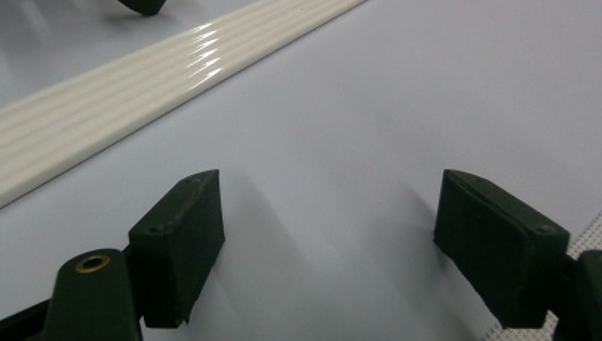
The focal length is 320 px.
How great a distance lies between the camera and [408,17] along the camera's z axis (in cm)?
15.7

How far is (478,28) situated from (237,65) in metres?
0.115

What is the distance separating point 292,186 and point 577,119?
0.116 meters

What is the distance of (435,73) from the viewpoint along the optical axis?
0.138 meters

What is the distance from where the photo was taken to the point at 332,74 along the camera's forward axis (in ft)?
0.450

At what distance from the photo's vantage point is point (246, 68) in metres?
0.139

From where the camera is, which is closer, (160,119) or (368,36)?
(160,119)

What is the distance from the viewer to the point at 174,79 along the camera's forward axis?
0.133 m

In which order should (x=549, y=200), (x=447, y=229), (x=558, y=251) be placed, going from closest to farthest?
(x=558, y=251)
(x=447, y=229)
(x=549, y=200)

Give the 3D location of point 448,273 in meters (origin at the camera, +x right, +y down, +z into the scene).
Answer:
(0.045, 0.031, 0.097)

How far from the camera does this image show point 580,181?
0.369ft

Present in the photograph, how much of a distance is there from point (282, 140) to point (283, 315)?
0.060m

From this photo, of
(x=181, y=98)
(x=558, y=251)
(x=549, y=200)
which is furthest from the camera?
(x=181, y=98)

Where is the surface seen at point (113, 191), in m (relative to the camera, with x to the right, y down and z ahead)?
(-0.065, 0.007, 0.111)

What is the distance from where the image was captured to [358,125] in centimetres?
12.4

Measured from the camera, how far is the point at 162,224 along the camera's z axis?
64 millimetres

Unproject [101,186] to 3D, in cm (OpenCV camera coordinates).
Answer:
(-7.0, 0.5, 11.2)

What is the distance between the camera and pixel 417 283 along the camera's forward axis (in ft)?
0.313

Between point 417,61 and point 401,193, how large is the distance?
2.62 inches

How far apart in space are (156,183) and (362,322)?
0.081 m

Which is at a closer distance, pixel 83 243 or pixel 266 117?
pixel 83 243

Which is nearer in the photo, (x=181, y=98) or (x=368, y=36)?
(x=181, y=98)

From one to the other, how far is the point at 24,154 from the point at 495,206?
151mm
